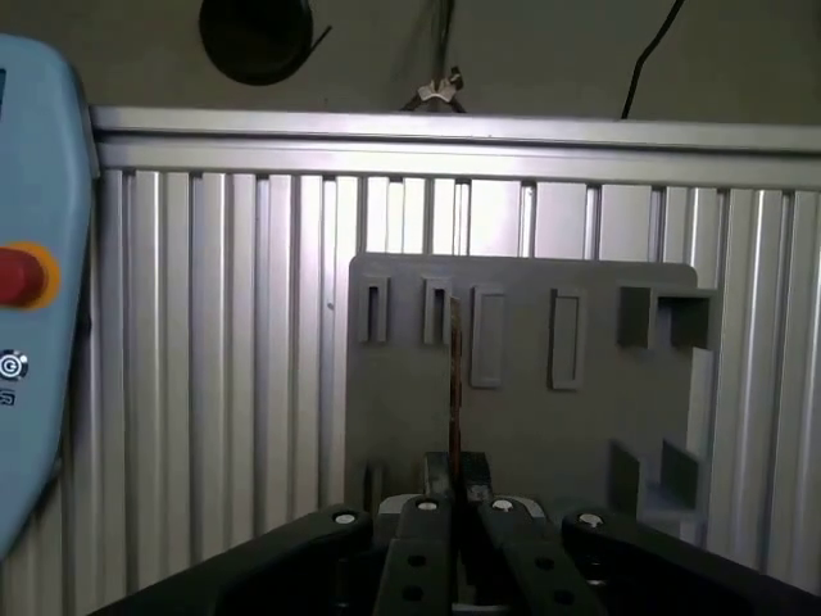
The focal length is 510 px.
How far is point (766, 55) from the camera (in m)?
1.069
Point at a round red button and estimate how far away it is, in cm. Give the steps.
Pixel: (21, 270)
Opposite edges: (23, 252), (23, 306)
Apparent span = 306 - 252 = 54 px
True span ≈ 2.8 cm
Distance = focal length · true span / apparent span = 510 · 2.8 / 54 = 26.4 cm
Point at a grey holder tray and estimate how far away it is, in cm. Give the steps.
Pixel: (577, 353)
Opposite edges: (348, 378), (687, 391)
Apparent span = √((687 - 348)² + (391 - 378)²) = 339 px
True span ≈ 20.4 cm
Distance = focal length · true span / apparent span = 510 · 20.4 / 339 = 30.7 cm
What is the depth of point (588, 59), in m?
1.066
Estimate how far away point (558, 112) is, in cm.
107.2
